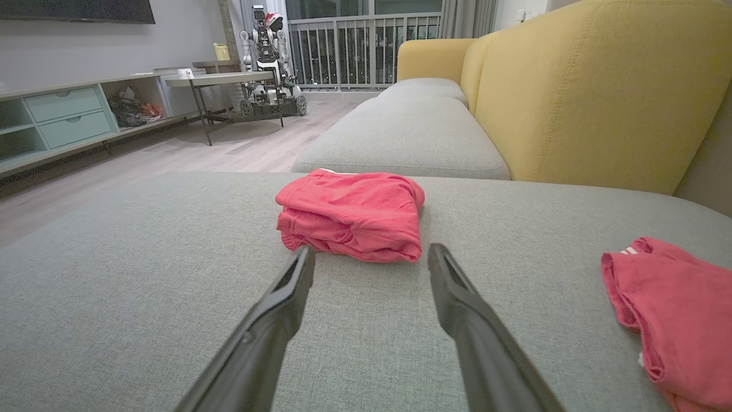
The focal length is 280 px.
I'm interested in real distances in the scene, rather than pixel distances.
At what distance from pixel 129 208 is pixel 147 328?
29.0cm

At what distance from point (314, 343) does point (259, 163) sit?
1750mm

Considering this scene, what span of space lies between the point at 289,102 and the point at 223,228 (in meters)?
3.04

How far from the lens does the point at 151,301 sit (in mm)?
263

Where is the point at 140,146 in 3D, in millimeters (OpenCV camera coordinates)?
(-1831, -673, 2235)

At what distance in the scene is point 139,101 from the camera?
2277 millimetres

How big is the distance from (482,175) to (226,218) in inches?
21.91

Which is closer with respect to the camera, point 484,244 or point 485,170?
point 484,244

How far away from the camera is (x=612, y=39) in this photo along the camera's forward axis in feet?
1.53

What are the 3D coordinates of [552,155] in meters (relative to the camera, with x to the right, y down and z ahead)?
(0.392, -0.156, 0.588)

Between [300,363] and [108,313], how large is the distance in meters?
0.20

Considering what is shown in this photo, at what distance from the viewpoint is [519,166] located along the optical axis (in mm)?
669

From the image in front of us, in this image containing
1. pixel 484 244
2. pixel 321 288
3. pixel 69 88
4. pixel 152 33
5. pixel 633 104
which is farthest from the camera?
pixel 152 33

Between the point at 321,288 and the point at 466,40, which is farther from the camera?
the point at 466,40

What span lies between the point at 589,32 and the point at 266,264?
0.66 m

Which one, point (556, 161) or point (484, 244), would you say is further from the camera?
point (556, 161)

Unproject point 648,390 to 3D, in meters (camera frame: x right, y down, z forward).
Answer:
(0.193, 0.110, 0.182)

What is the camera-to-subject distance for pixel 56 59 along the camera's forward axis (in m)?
1.79

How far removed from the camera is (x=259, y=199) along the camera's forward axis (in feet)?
1.39

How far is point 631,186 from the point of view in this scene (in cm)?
57.1

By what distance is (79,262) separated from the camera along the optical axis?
1.037 ft

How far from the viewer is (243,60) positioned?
2.79m

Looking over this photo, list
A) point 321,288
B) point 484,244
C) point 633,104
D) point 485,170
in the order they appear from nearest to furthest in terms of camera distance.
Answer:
1. point 321,288
2. point 484,244
3. point 633,104
4. point 485,170
